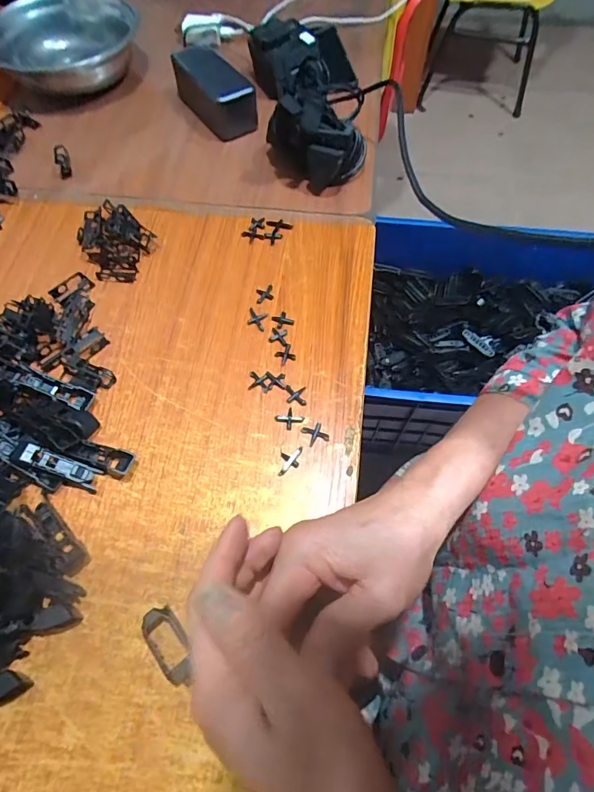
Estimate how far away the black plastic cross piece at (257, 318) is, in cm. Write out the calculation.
Opposite edges: (249, 309), (267, 317)
True span: about 1.9 cm
Span in pixels = sqrt((267 - 249)^2 + (317 - 309)^2) = 20 px
Focal length: about 440 px
Distance from the camera = focal length * true span / span in pixels = 440 * 1.9 / 20 = 41.8 cm
